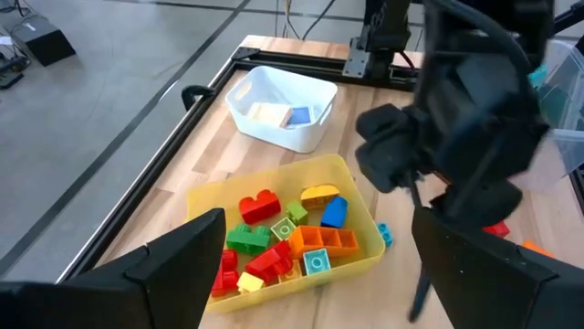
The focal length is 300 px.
the teal block at (317, 264) offset above or below gripper aim (wrist camera): down 20.6 cm
jaw tip to the yellow bin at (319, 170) distance: 39.4 cm
the teal block at (317, 264) offset from the jaw tips along pointing direction: 23.5 cm
